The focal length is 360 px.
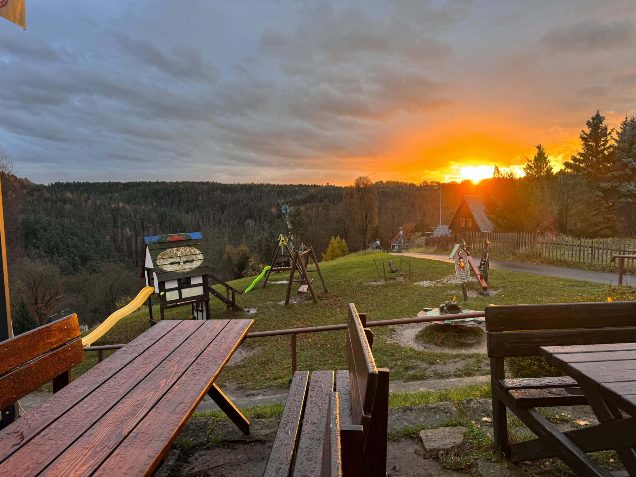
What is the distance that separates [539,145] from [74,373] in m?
31.2

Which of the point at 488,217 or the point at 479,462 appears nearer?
the point at 479,462

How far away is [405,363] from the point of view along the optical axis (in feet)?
24.6

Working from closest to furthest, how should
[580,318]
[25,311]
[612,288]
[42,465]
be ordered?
[42,465] < [580,318] < [612,288] < [25,311]

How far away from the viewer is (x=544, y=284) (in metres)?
13.7

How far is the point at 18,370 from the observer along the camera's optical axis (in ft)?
6.88

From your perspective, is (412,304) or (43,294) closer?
(412,304)

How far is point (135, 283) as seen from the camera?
43.4 metres

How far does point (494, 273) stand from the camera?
55.0 feet

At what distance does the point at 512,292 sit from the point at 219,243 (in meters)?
52.5

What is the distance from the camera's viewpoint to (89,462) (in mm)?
1341

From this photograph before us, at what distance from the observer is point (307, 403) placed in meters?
2.42

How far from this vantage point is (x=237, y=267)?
47531 millimetres

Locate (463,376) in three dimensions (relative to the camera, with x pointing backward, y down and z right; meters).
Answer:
(-6.49, 2.50, 2.64)

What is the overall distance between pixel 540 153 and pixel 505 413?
1183 inches

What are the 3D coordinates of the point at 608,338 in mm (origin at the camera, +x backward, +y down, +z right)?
(-2402, 672, 1953)

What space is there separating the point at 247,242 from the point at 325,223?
21.9 meters

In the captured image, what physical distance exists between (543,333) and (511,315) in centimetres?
24

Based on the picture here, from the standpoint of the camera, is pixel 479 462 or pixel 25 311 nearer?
pixel 479 462

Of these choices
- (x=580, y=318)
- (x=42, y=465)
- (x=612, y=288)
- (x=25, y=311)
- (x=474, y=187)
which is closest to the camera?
(x=42, y=465)

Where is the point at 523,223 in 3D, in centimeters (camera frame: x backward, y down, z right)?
(-2425, -102, 1390)

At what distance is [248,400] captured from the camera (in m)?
6.26

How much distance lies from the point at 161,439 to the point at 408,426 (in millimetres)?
2448
